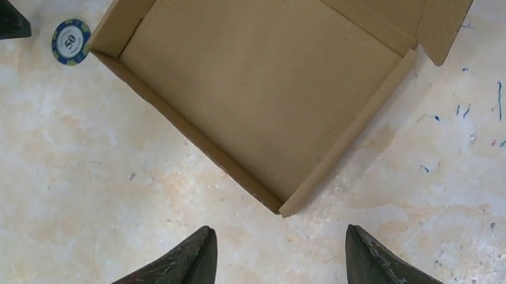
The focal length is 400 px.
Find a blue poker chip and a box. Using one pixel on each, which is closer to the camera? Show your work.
Blue poker chip: at (71, 32), depth ≈ 34.1 cm
Box: at (263, 43), depth ≈ 29.3 cm
Depths: 29.3 < 34.1
Closer to the camera: box
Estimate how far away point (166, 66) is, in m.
0.314
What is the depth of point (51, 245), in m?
0.340
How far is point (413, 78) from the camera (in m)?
0.265
